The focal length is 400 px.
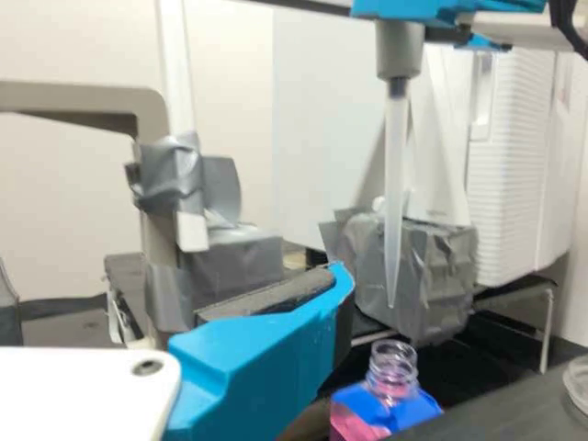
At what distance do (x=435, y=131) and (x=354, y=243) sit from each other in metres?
0.163

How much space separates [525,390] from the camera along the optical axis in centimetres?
33.1

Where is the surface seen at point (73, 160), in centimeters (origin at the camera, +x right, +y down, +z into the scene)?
(-49.0, -13.4, 89.9)

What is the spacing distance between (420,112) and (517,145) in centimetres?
11.7

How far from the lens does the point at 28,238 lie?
88.8 cm

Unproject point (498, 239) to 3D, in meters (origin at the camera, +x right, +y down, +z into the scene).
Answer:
(0.227, 0.021, 0.450)

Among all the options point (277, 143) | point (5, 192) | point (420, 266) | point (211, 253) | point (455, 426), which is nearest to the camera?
point (455, 426)

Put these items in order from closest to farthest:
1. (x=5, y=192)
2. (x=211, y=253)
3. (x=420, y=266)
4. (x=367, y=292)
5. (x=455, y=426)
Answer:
(x=455, y=426)
(x=211, y=253)
(x=420, y=266)
(x=367, y=292)
(x=5, y=192)

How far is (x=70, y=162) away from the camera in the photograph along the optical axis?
897 mm

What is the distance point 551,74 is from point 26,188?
97.4cm

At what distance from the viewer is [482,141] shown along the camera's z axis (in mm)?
448

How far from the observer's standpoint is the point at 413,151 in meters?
0.482

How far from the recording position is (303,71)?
629mm

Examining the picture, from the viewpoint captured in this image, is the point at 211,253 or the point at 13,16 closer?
the point at 211,253

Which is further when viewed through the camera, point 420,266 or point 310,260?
point 310,260

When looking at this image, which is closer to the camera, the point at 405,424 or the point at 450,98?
the point at 405,424

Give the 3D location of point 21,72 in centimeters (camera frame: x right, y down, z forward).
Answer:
(-52.4, -28.7, 77.9)

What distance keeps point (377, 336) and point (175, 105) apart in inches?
12.11

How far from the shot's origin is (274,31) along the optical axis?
0.675 m

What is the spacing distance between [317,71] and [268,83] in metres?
0.432

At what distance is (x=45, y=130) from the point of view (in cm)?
87.3

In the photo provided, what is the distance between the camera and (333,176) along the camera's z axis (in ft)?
1.968

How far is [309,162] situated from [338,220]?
0.135 metres
